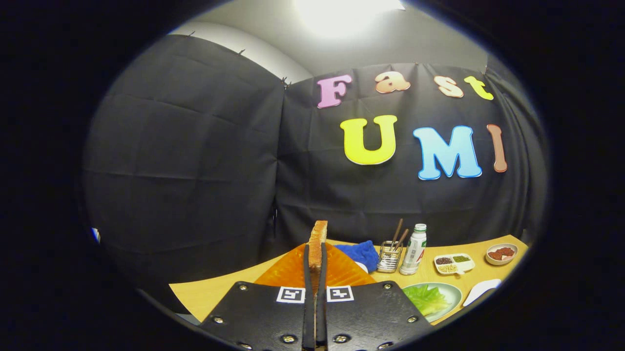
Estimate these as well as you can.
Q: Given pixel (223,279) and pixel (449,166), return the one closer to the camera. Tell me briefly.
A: Should be pixel (223,279).
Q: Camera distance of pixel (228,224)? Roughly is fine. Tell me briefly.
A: Around 31 inches.
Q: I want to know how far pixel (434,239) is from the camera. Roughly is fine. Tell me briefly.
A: 23 inches.
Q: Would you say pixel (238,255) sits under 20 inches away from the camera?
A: no
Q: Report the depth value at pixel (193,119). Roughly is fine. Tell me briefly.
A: Somewhere near 23 inches.
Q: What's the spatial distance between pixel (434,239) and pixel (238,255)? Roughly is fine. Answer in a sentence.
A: They're about 44 inches apart.
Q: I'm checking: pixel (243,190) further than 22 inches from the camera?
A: yes
